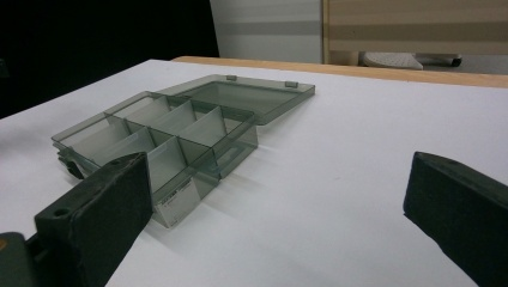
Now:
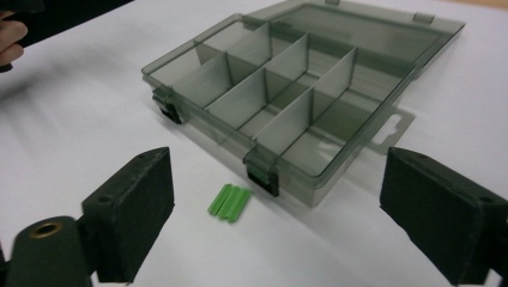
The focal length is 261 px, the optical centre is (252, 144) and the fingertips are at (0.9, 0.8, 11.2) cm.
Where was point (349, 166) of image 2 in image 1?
[208, 194]
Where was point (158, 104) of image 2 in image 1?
[63, 164]
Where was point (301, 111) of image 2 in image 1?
[172, 155]
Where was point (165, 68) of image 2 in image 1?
[76, 135]
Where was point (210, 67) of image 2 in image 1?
[109, 130]
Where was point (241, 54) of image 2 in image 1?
[136, 119]
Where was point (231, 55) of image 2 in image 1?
[129, 120]
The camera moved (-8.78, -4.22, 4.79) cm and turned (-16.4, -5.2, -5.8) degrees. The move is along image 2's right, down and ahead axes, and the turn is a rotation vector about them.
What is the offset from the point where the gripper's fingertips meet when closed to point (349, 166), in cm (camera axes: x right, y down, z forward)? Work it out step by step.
In image 1: (208, 194)
Lens distortion: small
Without the rotation = (208, 194) rotated by (16.4, 5.2, 5.8) degrees = (232, 115)
Parallax in x = 232 - 349 = -117 px
Pixels from centre = 232 - 252 = -20 px
Depth = (focal length × move right - pixels from centre × move ahead) / parallax = (261 × (-8.78) - (-20) × 4.79) / (-117) = (-2291.58 - (-95.8)) / (-117) = -2195.78 / (-117) = 18.8 cm
Right of the camera = (x - centre x) × depth / focal length = (349 - 252) × 18.8 / 261 = 7.0 cm
Down from the camera = (y - centre y) × depth / focal length = (166 - 144) × 18.8 / 261 = 1.6 cm
Offset = (right, down, depth) - fingertips = (7.0, 1.6, 18.8) - (0.9, 0.8, 11.2) = (6.1, 0.8, 7.6) cm
Between the fingers? no
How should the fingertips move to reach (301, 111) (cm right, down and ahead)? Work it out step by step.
In image 1: (172, 155)
Lens distortion: small
Without the rotation = (172, 155) rotated by (16.4, 5.2, 5.8) degrees = (198, 73)
Parallax in x = 198 - 301 = -103 px
Pixels from centre = 198 - 252 = -54 px
Depth = (focal length × move right - pixels from centre × move ahead) / parallax = (261 × (-8.78) - (-54) × 4.79) / (-103) = (-2291.58 - (-258.66)) / (-103) = -2032.92 / (-103) = 19.7 cm
Right of the camera = (x - centre x) × depth / focal length = (301 - 252) × 19.7 / 261 = 3.7 cm
Down from the camera = (y - centre y) × depth / focal length = (111 - 144) × 19.7 / 261 = -2.5 cm
Offset = (right, down, depth) - fingertips = (3.7, -2.5, 19.7) - (0.9, 0.8, 11.2) = (2.8, -3.3, 8.5) cm
Between the fingers? no
